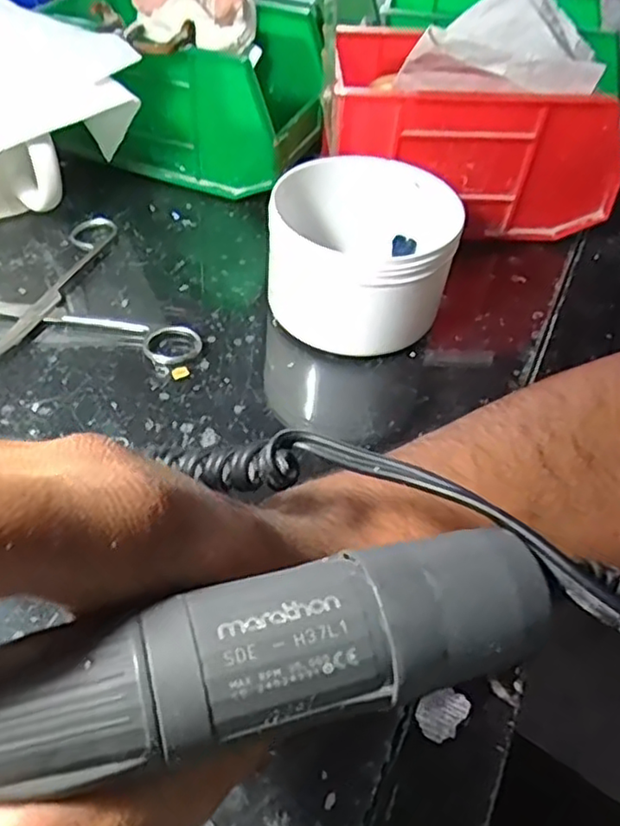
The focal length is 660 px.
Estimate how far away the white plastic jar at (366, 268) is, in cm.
33.9
